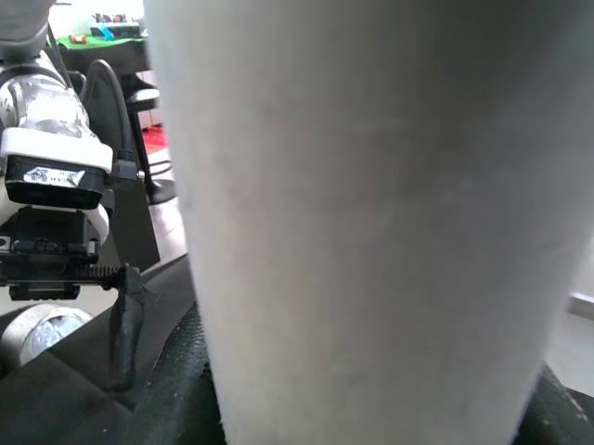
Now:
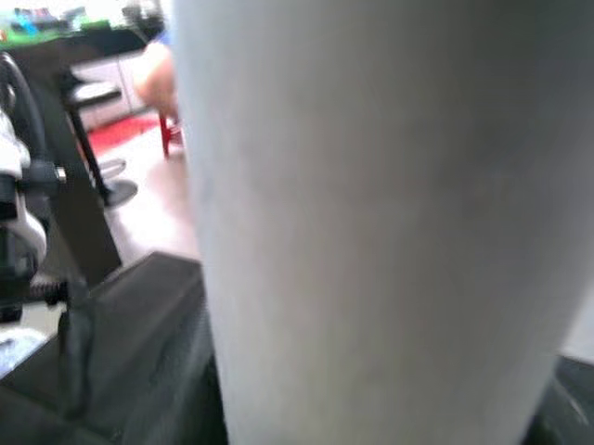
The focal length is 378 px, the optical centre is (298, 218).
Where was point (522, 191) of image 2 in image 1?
out of view
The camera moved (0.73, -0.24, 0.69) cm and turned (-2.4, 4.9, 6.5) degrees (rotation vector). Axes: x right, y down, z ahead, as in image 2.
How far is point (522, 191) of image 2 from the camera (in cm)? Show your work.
Match in image 1: out of view, so can't triangulate
Depth by eye: about 4.6 cm
